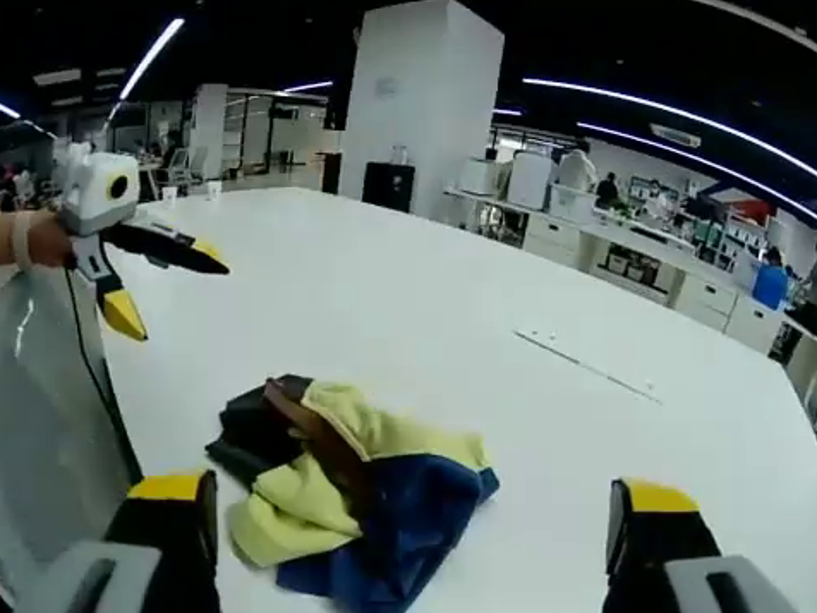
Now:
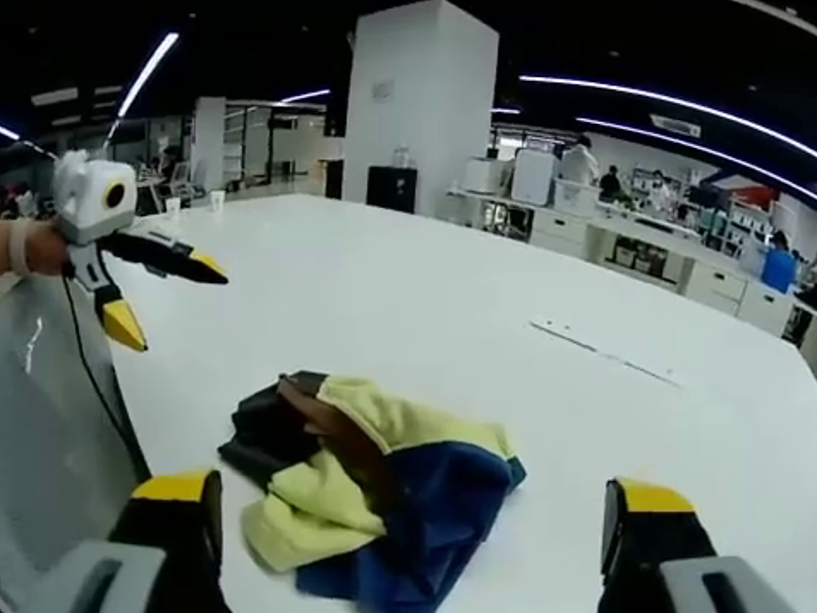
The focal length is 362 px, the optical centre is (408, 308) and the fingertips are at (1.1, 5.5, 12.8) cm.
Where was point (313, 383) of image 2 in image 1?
[298, 388]
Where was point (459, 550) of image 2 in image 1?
[430, 555]
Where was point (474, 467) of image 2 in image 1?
[447, 479]
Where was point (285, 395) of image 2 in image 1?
[271, 399]
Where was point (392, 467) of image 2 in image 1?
[369, 475]
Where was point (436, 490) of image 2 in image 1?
[411, 498]
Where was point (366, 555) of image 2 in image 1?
[343, 555]
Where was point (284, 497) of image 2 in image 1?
[267, 497]
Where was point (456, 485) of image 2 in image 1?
[429, 494]
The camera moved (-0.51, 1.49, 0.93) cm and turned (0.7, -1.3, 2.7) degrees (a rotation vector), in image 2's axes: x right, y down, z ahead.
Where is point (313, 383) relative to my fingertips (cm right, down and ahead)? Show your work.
Match in image 1: (298, 388)
Lens distortion: too large to triangulate
Depth ≈ 29.5 cm
Right of the camera ≈ -8.0 cm
Down from the camera ≈ 6.4 cm
From the fingertips = (right, down, depth) − fingertips = (-8.0, 6.4, 29.5) − (1.1, 5.5, 12.8) = (-9.1, 0.9, 16.7) cm
Would closing now pinch that exact spot? no
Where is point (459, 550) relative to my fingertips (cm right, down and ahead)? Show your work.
Match in image 1: (430, 555)
Lens distortion: too large to triangulate
Depth ≈ 20.0 cm
Right of the camera ≈ 3.4 cm
Down from the camera ≈ 16.0 cm
From the fingertips = (right, down, depth) − fingertips = (3.4, 16.0, 20.0) − (1.1, 5.5, 12.8) = (2.3, 10.5, 7.2) cm
Would closing now pinch that exact spot? no
